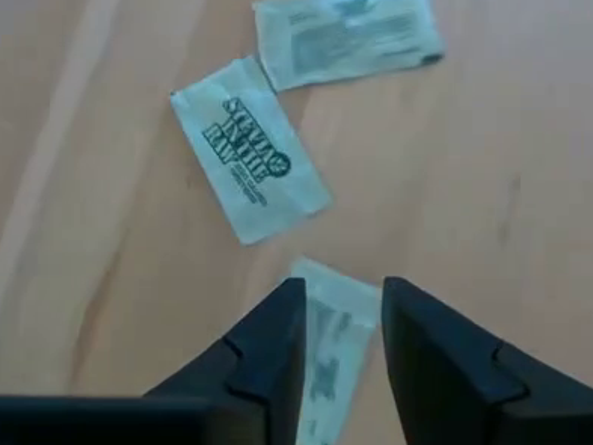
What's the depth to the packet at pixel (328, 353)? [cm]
15.9 cm.

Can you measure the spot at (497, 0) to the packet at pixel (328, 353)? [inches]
5.2 in.

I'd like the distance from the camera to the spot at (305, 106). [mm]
168 mm.

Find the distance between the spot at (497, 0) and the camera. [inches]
6.5 in.

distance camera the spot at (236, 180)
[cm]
16.6 cm.

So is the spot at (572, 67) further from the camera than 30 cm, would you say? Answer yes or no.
No.

